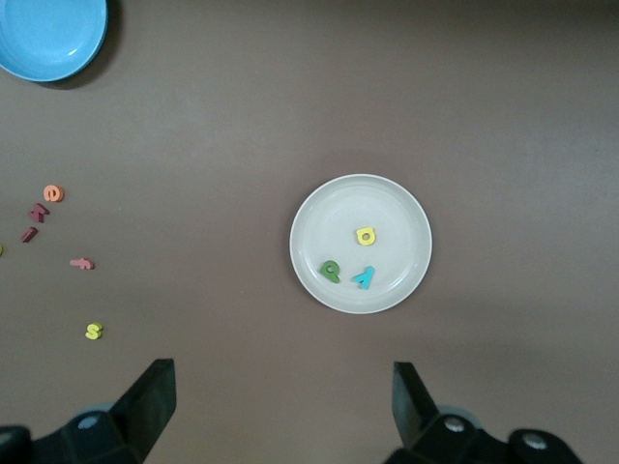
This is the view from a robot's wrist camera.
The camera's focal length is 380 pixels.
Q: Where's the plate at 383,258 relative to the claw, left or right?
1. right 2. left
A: 1.
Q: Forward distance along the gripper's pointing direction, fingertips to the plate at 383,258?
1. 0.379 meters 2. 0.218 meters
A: 1.
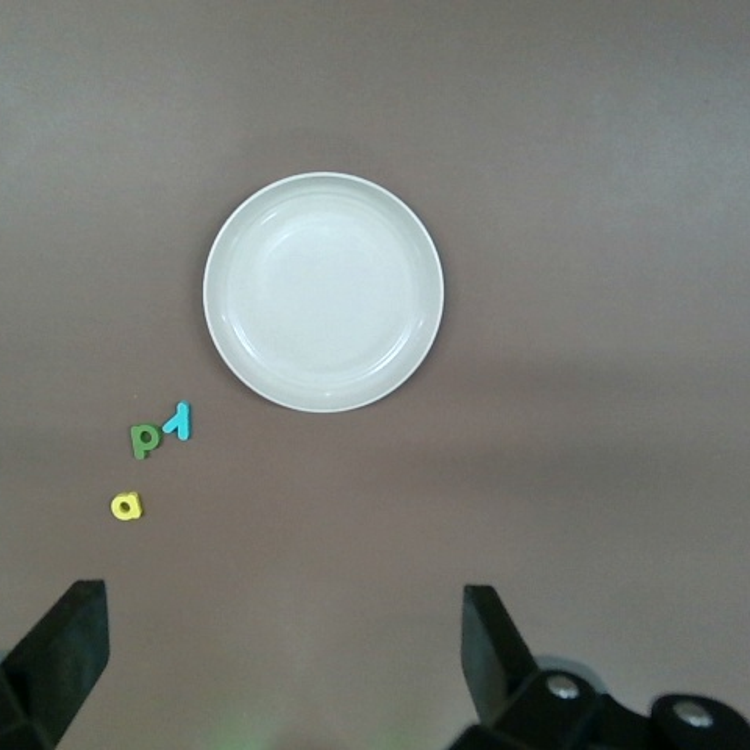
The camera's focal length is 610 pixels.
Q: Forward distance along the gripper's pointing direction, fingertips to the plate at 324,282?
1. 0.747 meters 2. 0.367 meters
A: 2.
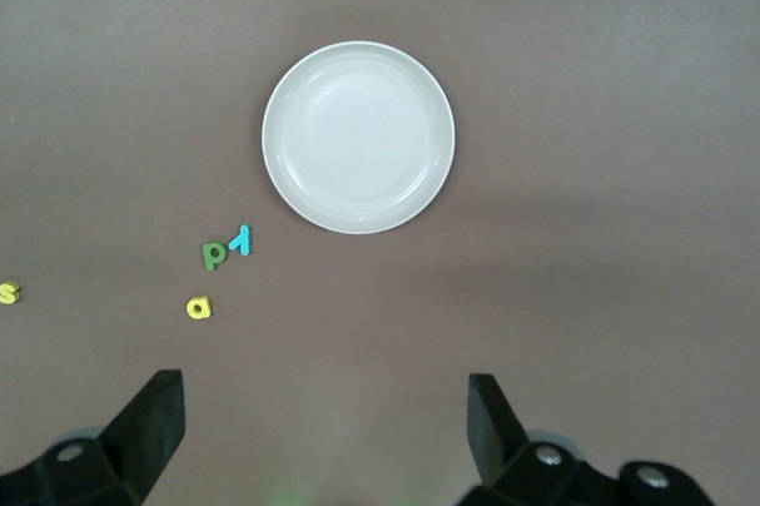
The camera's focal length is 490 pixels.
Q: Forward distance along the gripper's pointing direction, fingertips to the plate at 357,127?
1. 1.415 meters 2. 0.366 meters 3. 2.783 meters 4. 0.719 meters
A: 2.
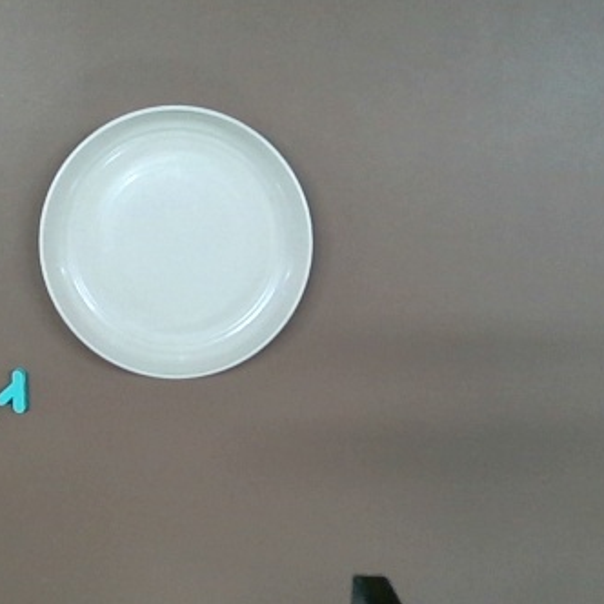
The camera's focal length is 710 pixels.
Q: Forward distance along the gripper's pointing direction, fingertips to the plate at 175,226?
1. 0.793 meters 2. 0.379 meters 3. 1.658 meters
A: 2.
